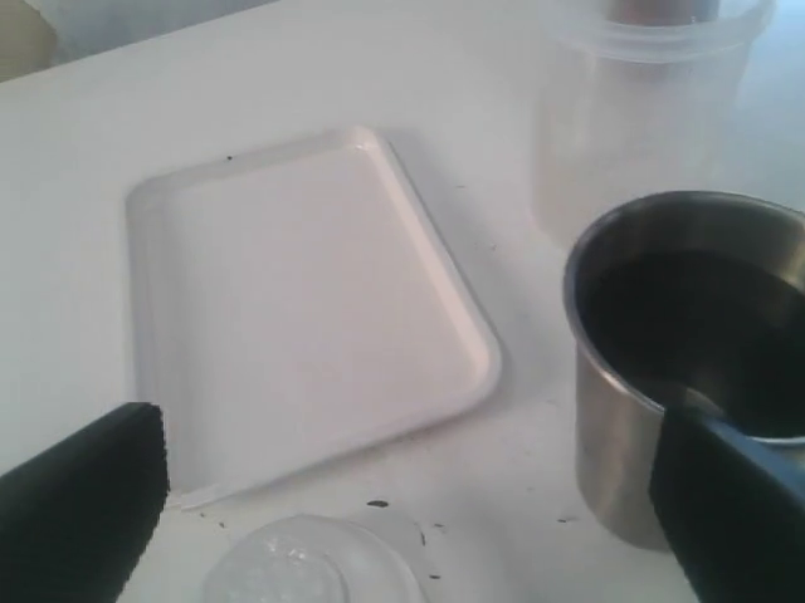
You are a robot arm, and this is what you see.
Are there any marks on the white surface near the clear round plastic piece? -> Yes, there are several small dark specks scattered there.
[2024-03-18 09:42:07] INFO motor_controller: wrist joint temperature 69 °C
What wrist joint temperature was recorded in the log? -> The log recorded a wrist joint temperature of 69 °C.
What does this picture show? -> It shows a shallow pale tray on a white surface, with a metal cup, a translucent plastic container and a clear round plastic item around it.
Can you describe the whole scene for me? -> A shallow, pale rectangular tray with rounded corners lies on a white surface scattered with small dark specks. To its right are a shiny metal cup with a dark interior and a tall translucent plastic container, and a clear round plastic piece sits at the bottom. Two dark, blurry gripper fingers reach in from the lower left and lower right.
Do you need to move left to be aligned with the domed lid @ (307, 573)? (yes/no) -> Yes.
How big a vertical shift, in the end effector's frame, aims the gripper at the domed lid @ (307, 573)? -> 0.102 metres down.
